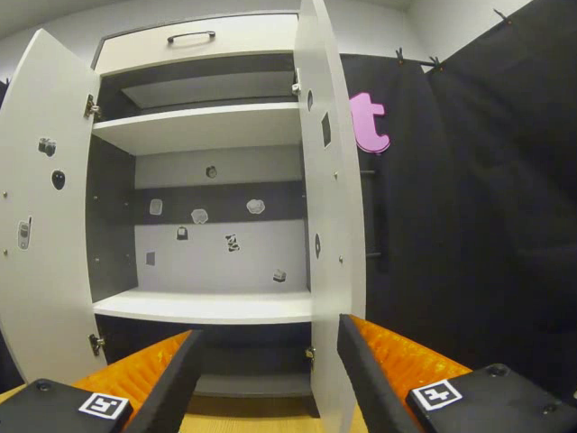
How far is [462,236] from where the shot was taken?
1.026m

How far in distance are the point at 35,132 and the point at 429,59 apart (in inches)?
65.10

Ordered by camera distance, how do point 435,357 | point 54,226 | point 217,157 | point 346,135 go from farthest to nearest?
point 217,157 > point 54,226 > point 346,135 > point 435,357

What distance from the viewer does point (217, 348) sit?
2.552ft

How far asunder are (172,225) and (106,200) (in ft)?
0.758

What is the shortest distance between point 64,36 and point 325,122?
8.238 feet

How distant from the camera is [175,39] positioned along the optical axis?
0.531 metres

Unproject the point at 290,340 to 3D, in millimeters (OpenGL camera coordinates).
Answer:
(15, -441, -826)

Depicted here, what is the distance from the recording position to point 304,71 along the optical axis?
456mm

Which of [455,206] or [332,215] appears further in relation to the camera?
[455,206]

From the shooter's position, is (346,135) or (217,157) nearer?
(346,135)

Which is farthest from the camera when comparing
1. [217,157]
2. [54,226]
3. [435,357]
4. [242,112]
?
[217,157]

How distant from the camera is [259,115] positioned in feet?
1.882

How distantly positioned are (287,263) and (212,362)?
0.386 metres

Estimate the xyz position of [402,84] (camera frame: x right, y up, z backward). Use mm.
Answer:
(523, 650, -1082)

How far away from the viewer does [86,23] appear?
4.376 ft

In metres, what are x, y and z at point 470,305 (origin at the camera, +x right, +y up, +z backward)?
(0.753, -0.417, -0.960)

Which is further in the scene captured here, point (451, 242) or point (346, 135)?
point (451, 242)

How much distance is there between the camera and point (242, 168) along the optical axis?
829 mm

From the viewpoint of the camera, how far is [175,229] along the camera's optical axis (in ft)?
2.651

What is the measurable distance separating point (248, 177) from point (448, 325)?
3.407ft

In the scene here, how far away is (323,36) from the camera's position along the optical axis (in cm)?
29.7

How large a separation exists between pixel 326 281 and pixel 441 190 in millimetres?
880
